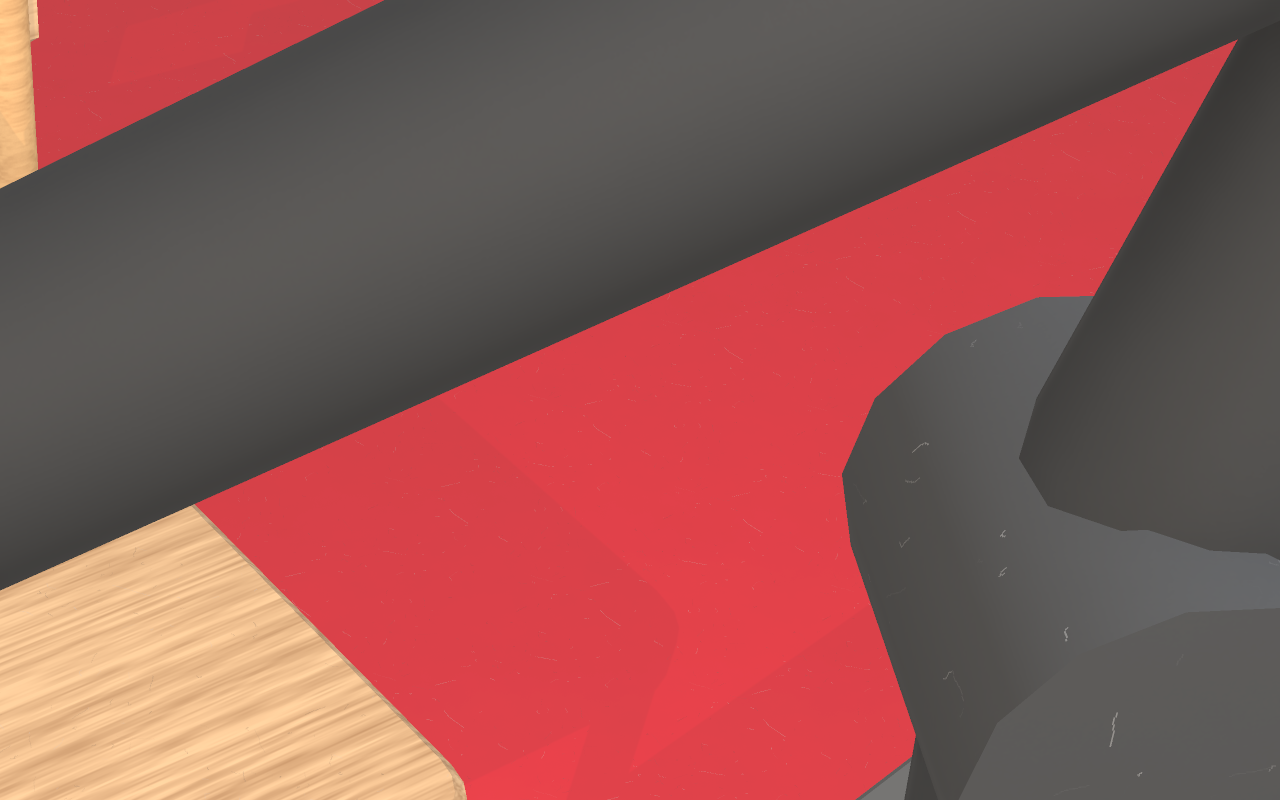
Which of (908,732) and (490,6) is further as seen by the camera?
(908,732)

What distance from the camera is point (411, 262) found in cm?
38.9

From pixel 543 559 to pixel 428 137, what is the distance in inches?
70.95

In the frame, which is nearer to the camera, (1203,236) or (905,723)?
(1203,236)

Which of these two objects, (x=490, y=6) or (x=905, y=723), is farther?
(x=905, y=723)

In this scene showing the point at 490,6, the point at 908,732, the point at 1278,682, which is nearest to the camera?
the point at 490,6

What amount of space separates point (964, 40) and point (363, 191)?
0.274 feet

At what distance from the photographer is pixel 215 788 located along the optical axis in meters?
1.314

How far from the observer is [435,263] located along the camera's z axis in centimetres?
38.9

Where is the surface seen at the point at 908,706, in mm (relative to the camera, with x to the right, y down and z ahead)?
(43, 49, 454)

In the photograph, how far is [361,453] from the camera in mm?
2268

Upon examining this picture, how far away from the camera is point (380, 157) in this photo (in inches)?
15.22

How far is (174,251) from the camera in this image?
395mm

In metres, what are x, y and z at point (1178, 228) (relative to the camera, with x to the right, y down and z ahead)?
(0.077, -0.025, 0.408)

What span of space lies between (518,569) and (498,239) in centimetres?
178.9

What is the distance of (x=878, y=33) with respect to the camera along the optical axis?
370 mm

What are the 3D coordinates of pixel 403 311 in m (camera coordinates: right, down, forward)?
(-0.033, -0.012, 0.393)

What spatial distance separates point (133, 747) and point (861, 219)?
4.526 feet

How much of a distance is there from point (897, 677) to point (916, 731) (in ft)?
0.043

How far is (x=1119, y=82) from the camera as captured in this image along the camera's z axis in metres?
0.383

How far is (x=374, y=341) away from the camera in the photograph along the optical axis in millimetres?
396

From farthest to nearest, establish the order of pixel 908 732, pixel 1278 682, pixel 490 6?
pixel 908 732 > pixel 1278 682 > pixel 490 6

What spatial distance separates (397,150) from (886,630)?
0.127 m
